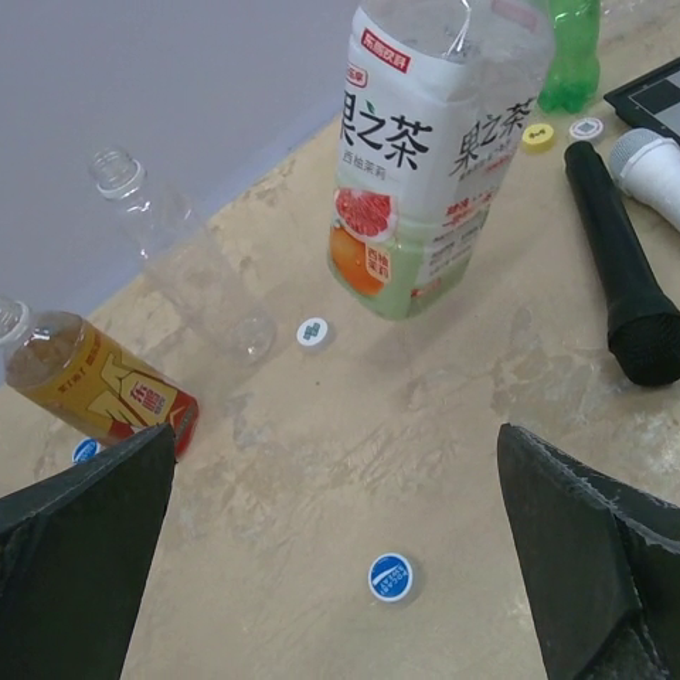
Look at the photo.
The black microphone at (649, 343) is at a depth of 33.7 cm.
Measured against the claw, the black microphone lies right.
Counting only the direction the gripper points, the bottle at (61, 361) is ahead of the jaw tips by 15.1 cm.
Taken left-right from the claw, the bottle at (61, 361) is located 18.8 cm to the left.
